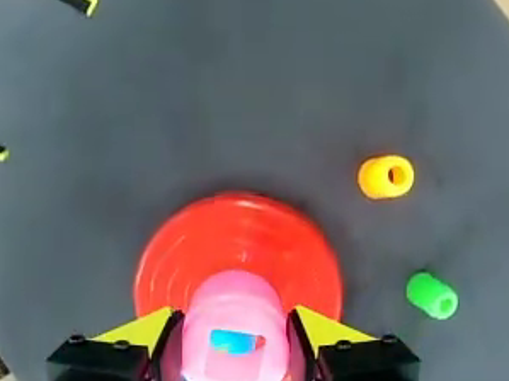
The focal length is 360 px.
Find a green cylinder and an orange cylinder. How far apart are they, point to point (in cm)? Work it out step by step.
Green cylinder: at (429, 295), depth ≈ 23.9 cm
Orange cylinder: at (388, 176), depth ≈ 24.6 cm
Difference across the image ≈ 9.8 cm
Depth difference = 24.6 - 23.9 = 0.7 cm
Total distance = √(difference across the image² + depth difference²) = √(9.8² + 0.7²) = 9.8 cm
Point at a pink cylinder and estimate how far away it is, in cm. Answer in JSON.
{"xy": [252, 313], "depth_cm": 10.2}
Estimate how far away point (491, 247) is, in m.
0.269
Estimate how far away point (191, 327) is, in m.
0.103
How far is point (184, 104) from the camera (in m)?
0.300
